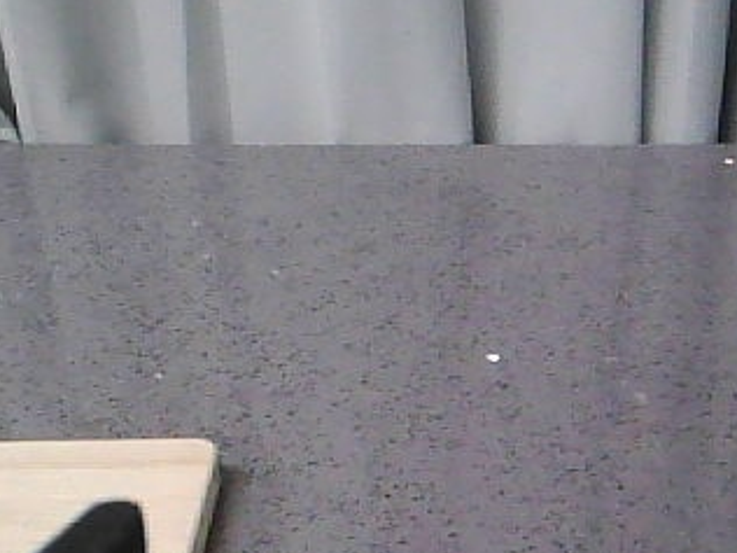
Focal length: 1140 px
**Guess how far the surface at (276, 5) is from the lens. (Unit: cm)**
~72.5 centimetres.

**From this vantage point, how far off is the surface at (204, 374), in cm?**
~52.8 centimetres.

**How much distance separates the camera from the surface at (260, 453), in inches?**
~18.8 inches.

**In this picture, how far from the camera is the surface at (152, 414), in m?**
~0.504 metres.

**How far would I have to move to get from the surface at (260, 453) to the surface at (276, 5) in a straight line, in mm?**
~348 millimetres.

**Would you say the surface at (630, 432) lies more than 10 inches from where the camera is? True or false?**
True.

